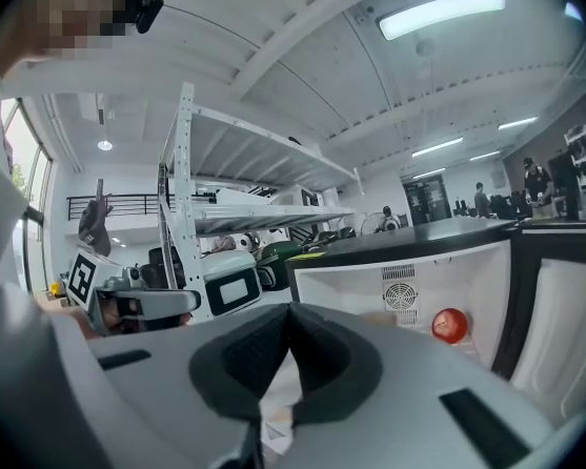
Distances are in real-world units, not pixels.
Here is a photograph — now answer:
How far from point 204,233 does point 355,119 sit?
264.7 cm

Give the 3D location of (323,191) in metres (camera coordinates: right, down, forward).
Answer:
(0.445, -0.617, 2.231)

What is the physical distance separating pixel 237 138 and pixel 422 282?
958 millimetres

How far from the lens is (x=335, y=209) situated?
1154 millimetres

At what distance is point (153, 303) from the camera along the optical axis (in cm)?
14.3

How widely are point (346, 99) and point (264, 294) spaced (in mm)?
2398

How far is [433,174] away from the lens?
344.7 centimetres

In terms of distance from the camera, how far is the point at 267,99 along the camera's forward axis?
1467 millimetres

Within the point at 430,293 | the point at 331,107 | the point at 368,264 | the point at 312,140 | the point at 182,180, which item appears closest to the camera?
the point at 368,264

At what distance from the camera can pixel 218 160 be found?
0.886 metres

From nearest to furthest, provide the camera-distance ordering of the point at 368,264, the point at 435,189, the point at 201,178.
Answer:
1. the point at 368,264
2. the point at 201,178
3. the point at 435,189

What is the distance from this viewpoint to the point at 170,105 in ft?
4.079

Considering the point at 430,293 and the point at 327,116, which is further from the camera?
the point at 327,116

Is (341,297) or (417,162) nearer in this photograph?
(341,297)

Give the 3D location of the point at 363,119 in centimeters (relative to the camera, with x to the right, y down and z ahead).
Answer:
(114.6, -184.1, 207.8)

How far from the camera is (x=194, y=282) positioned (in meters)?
0.407

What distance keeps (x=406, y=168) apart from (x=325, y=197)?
346.8 centimetres

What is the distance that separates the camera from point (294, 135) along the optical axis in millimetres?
2033

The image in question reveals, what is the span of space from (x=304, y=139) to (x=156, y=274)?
101.80 inches

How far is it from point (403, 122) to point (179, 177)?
337.7 centimetres

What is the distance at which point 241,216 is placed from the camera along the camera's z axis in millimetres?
566

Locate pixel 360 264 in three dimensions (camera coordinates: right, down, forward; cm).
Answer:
(11.3, 5.1, 25.4)

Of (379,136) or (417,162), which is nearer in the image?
(379,136)
